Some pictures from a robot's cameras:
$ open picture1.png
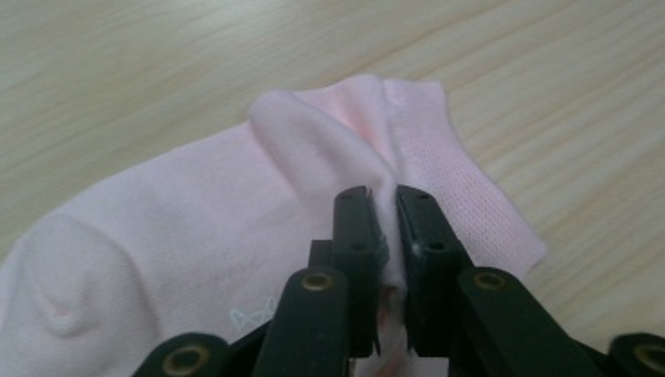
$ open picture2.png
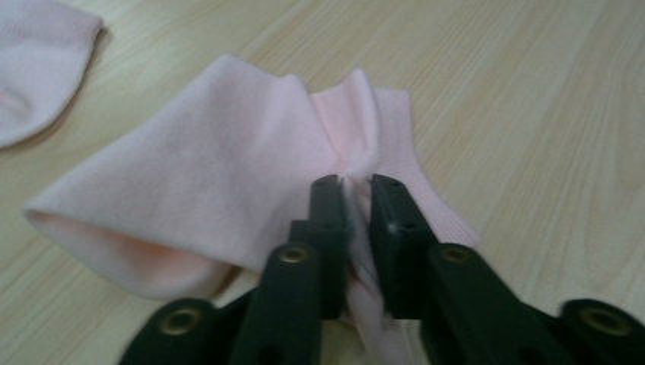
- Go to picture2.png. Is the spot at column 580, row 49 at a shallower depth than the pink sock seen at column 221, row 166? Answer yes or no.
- No.
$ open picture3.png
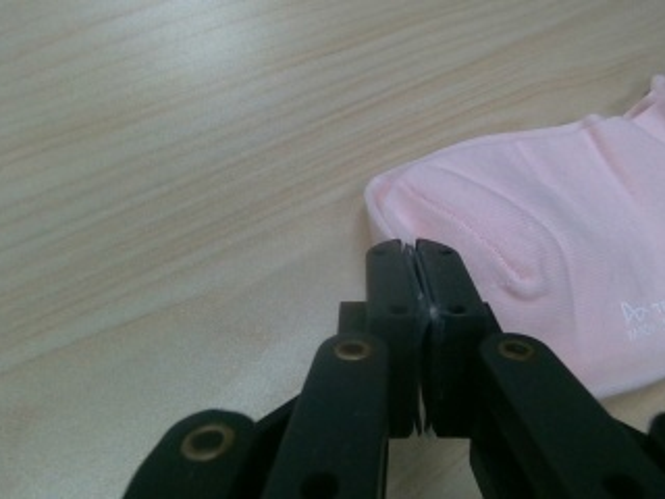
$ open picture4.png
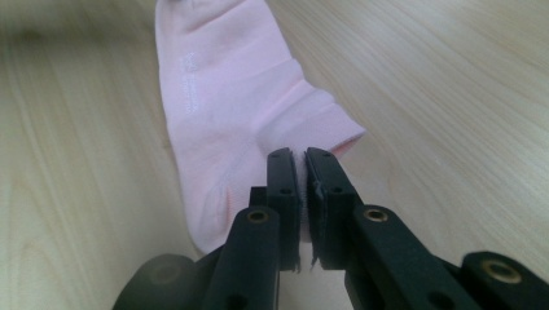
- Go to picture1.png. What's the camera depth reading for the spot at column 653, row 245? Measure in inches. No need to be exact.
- 4 in.
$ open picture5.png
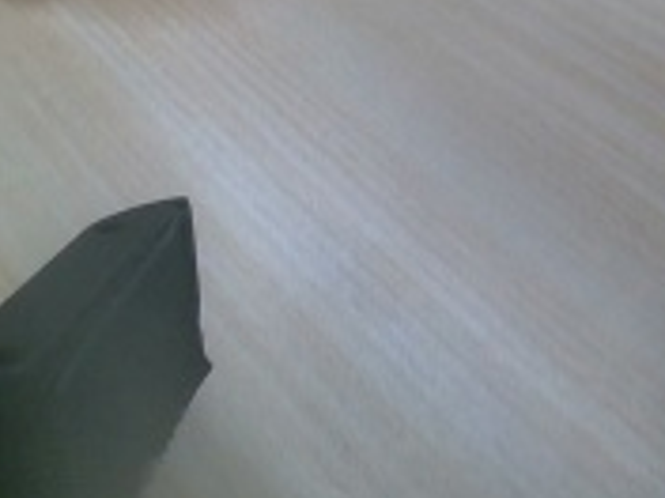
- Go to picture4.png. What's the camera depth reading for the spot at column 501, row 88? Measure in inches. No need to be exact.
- 8 in.
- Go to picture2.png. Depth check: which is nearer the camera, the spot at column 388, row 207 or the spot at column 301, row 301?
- The spot at column 301, row 301.
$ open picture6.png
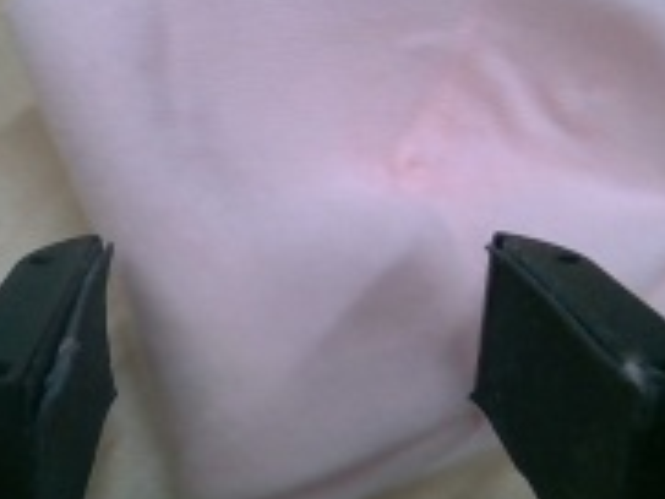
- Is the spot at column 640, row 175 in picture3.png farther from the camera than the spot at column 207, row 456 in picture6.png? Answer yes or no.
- Yes.
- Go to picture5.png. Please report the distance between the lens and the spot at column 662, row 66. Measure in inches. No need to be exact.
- 6 in.
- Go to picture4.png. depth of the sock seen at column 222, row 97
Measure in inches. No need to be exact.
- 7 in.
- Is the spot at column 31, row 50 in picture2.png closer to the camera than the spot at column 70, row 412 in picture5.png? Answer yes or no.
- No.
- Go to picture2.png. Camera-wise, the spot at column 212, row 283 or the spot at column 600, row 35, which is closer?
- The spot at column 212, row 283.
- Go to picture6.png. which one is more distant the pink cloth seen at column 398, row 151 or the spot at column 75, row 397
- The pink cloth seen at column 398, row 151.
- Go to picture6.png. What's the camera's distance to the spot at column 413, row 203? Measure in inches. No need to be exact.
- 4 in.
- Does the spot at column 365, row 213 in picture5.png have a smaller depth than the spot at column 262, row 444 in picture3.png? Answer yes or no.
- No.
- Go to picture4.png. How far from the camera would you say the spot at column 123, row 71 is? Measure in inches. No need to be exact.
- 8 in.
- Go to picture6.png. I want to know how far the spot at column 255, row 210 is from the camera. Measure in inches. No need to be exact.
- 4 in.
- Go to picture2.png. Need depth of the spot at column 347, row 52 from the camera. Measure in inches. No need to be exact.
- 6 in.
